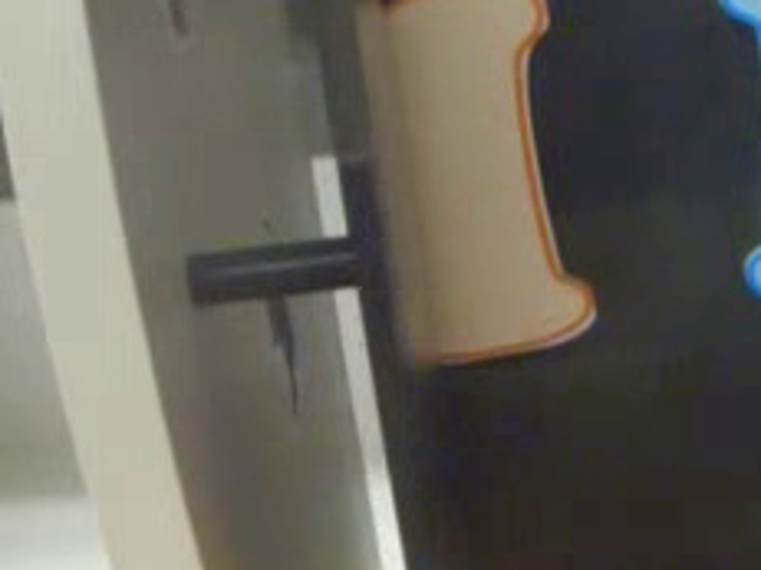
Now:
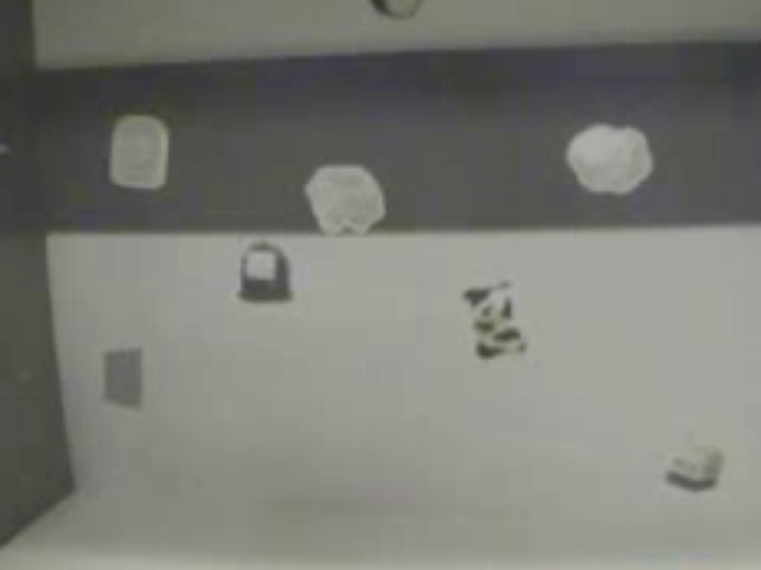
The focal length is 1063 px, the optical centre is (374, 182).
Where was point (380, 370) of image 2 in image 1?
[11, 325]
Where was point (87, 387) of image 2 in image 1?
out of view
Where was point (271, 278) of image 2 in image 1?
out of view
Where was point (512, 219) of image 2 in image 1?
hidden
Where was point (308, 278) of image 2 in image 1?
out of view
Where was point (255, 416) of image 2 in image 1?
out of view
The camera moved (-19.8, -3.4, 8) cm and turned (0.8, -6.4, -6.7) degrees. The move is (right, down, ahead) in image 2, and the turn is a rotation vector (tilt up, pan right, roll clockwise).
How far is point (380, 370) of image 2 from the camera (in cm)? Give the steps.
In image 1: (11, 325)
Lens distortion: too large to triangulate
Depth ≈ 69.6 cm
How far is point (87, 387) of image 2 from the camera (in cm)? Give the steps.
In image 1: out of view, so can't triangulate
Depth ≈ 74.4 cm
